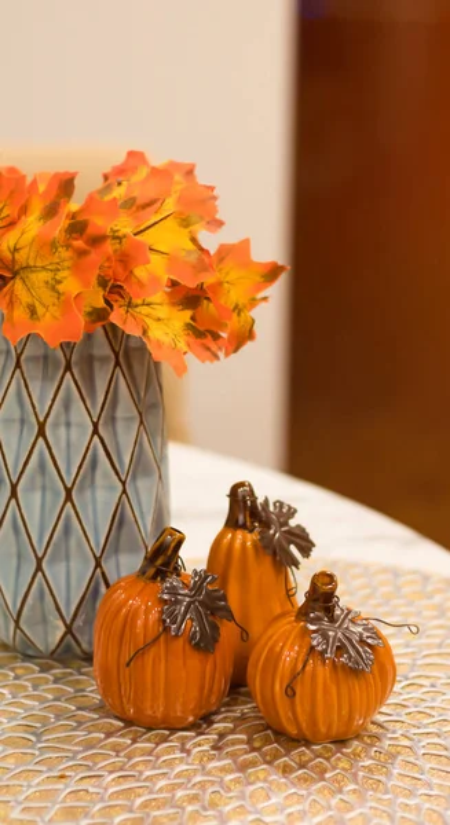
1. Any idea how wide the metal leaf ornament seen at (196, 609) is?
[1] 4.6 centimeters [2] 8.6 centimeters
1
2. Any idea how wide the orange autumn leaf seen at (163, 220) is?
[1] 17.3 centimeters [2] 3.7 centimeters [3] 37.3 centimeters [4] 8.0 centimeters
4
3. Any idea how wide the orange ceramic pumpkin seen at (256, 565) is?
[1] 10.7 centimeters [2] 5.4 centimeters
2
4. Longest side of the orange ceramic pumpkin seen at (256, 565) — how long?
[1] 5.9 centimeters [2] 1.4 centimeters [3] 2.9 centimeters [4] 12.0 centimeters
4
